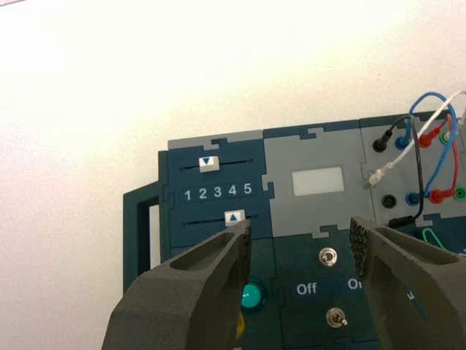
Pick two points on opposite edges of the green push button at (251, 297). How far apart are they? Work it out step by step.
Actual size ≈ 2.2 cm
Edges: (251, 282), (251, 308)
Size in the image = 308 - 282 = 26 px
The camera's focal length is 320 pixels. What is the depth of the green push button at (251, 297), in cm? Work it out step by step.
Depth = focal length × actual size / size in the image = 320 × 2.2 / 26 = 27.1 cm
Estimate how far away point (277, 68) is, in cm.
44.5
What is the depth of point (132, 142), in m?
0.429
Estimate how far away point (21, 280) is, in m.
0.391
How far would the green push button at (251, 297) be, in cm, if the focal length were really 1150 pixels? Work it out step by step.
Depth = focal length × actual size / size in the image = 1150 × 2.2 / 26 = 97.3 cm
